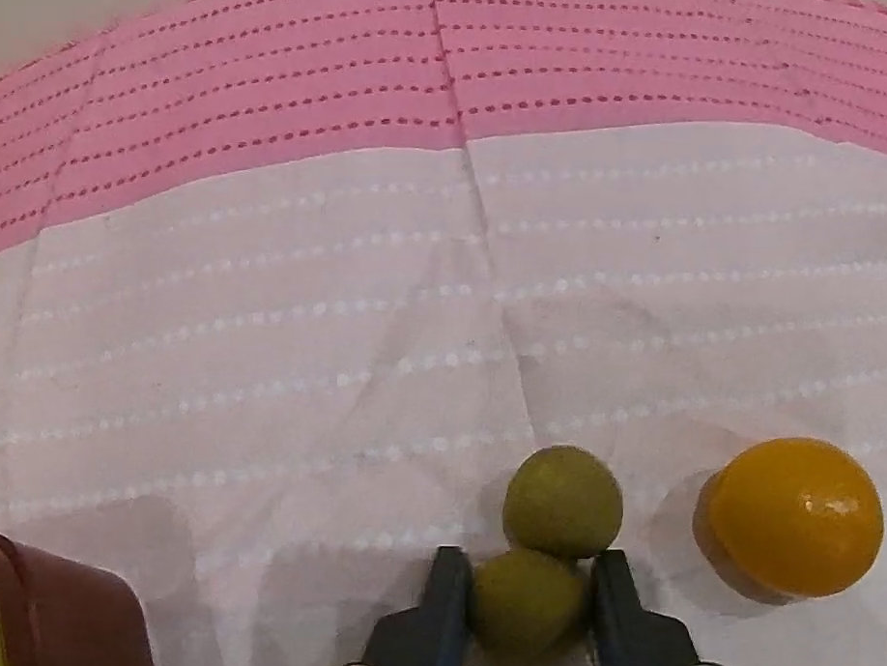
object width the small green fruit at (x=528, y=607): 21 mm.
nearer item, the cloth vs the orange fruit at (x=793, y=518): The orange fruit.
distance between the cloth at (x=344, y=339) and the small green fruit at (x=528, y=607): 80 mm.
